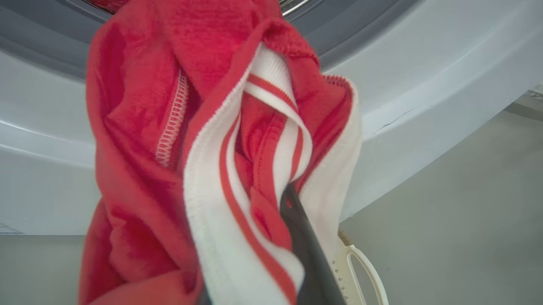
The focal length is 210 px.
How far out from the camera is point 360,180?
0.23 metres

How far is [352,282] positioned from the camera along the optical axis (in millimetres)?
267

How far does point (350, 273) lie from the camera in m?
0.27

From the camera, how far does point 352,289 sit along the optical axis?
0.26m

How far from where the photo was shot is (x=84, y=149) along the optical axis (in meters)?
0.17

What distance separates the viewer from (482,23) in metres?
0.12

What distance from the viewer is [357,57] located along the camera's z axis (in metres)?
0.14

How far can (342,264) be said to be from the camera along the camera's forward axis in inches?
10.88
